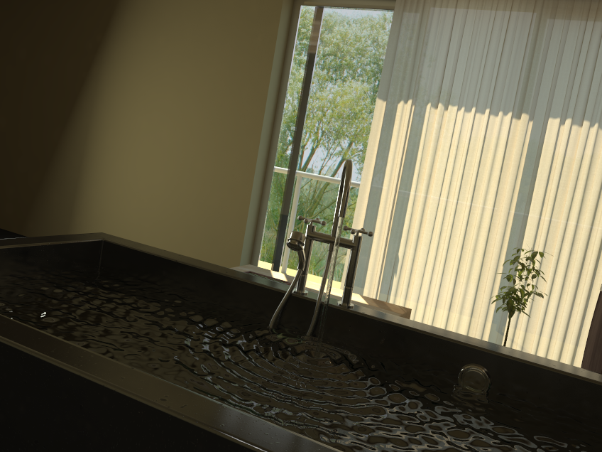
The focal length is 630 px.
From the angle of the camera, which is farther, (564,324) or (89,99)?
(89,99)

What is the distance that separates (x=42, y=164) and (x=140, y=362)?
456 cm

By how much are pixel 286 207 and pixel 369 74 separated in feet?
3.74

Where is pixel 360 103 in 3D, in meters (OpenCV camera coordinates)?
(0.42, -0.87, 4.44)

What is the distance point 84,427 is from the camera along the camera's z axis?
1145 millimetres

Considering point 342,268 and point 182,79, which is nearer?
point 342,268

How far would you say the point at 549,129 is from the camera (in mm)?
3723

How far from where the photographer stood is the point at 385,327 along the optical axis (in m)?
1.91

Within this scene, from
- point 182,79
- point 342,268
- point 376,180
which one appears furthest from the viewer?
point 182,79

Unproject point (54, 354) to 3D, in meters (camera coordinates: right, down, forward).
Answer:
(-0.47, 0.25, 1.20)

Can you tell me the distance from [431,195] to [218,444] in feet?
10.6

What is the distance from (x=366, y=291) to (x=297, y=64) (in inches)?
68.7

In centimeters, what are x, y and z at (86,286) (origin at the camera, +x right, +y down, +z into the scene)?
(-72, 20, 211)

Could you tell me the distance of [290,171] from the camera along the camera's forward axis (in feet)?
15.4

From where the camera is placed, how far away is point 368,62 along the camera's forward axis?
4398mm

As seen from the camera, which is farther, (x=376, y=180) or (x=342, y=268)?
(x=342, y=268)

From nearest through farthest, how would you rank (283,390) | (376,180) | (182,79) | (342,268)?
(283,390)
(376,180)
(342,268)
(182,79)

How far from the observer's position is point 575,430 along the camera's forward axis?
1.61 metres

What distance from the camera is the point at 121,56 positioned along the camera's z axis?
203 inches

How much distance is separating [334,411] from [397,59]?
3.09 m

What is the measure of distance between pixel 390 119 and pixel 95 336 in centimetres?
288

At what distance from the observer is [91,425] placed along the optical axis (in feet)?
3.73

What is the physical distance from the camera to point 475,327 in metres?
3.94
